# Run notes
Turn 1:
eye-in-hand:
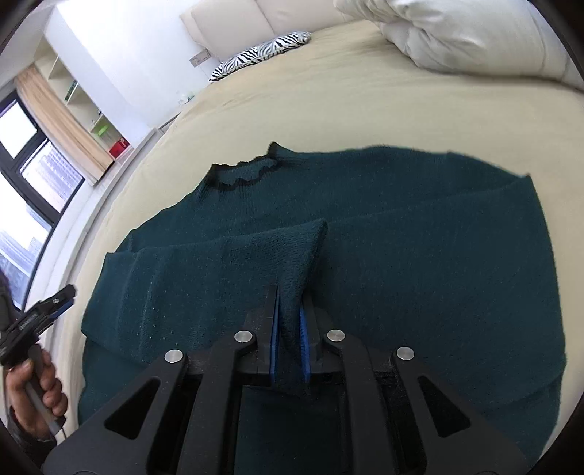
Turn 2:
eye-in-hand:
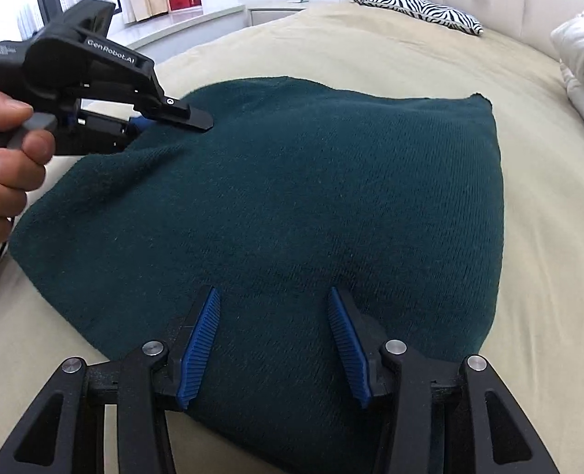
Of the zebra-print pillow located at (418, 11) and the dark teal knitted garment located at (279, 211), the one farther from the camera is the zebra-print pillow.
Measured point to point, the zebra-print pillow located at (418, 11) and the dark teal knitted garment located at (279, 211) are 121.4 centimeters apart.
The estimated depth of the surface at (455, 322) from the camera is 10.5 centimeters.
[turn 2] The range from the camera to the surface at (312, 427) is 8.8 centimeters.
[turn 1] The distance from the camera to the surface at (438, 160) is 15.6 centimeters.
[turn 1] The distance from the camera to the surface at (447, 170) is 14.8 centimeters.
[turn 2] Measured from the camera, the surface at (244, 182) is 15.3 centimeters away.
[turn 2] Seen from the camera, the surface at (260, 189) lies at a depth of 14.9 centimeters.
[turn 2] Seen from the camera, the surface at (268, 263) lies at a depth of 12.8 centimeters.
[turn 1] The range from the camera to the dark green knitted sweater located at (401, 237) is 13.8 centimeters.
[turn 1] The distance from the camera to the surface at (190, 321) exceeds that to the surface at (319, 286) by 2.5 centimeters.
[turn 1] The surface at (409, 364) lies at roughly 6.2 centimeters from the camera.
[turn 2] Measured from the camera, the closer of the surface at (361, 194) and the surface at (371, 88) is the surface at (361, 194).
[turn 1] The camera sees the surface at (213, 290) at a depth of 17.8 centimeters.
